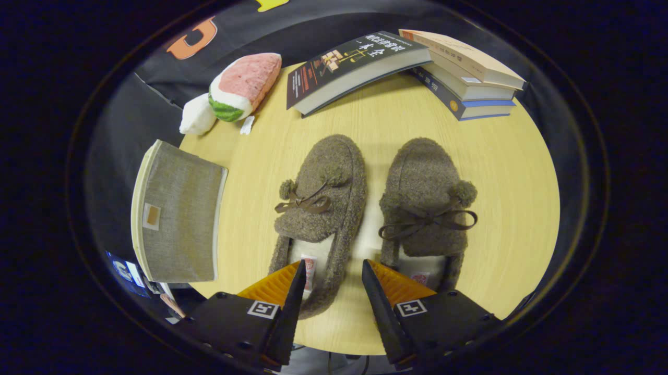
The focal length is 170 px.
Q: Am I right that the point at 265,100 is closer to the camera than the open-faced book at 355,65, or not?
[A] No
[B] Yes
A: [A] No
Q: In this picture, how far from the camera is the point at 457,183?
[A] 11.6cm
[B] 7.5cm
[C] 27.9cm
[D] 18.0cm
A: [A] 11.6cm
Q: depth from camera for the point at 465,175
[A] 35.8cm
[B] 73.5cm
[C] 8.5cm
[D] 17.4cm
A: [D] 17.4cm
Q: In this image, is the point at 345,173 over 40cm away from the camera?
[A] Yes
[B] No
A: [B] No
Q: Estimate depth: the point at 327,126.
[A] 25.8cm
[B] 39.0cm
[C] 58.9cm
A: [A] 25.8cm
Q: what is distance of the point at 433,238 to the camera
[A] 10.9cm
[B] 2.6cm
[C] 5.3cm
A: [A] 10.9cm
